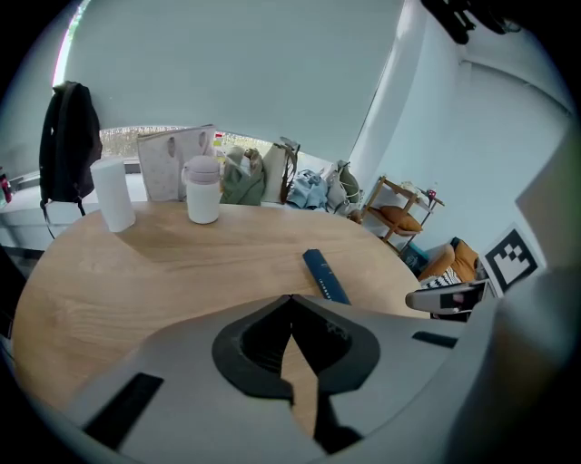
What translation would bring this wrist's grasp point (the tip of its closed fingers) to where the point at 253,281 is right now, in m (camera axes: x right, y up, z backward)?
(-0.062, -0.029, -0.095)

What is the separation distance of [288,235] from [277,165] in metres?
0.291

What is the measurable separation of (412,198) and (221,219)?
86.7cm

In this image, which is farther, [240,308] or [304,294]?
[304,294]

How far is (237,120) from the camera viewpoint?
0.480 m

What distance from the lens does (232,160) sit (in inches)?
20.44

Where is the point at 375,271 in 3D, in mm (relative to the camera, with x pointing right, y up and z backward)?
(231, -112, -319)

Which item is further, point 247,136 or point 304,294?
point 247,136

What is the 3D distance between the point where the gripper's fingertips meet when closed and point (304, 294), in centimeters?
11.7

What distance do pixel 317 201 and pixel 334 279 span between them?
0.430 meters

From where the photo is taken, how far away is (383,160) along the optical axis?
67.0 cm

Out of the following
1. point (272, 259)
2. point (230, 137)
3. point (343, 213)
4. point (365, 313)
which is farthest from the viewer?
point (343, 213)

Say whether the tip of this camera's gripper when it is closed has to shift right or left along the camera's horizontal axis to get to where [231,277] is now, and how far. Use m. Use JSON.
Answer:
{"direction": "left", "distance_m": 0.096}

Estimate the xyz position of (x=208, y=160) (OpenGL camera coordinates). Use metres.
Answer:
(-0.145, 0.125, -0.214)

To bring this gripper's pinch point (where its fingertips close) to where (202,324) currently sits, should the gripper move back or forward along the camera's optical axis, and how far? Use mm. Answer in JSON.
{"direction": "back", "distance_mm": 48}

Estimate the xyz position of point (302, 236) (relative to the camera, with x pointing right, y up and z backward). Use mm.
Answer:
(38, -18, -349)

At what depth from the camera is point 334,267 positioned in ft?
0.942

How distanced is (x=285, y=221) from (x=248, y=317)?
1.041 ft

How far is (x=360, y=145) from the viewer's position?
0.769 meters

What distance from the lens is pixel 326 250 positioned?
1.080 ft

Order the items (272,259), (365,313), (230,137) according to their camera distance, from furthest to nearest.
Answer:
(230,137) > (272,259) > (365,313)

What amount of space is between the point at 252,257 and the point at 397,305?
0.334 meters

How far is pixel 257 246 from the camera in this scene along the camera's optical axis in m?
0.268

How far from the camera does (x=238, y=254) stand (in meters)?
0.238

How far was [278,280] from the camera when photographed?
22.0cm

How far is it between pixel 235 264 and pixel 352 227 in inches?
17.67

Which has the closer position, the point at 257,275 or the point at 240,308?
the point at 240,308
